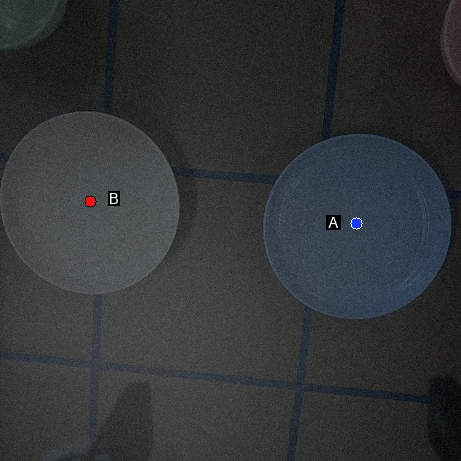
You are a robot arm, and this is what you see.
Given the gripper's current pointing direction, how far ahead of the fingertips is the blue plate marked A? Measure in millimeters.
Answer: 353 millimetres
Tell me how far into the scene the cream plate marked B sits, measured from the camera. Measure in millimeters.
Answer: 513 millimetres
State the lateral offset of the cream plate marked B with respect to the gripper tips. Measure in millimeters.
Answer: Left: 198 millimetres
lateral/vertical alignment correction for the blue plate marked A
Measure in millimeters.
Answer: Right: 103 millimetres and up: 28 millimetres
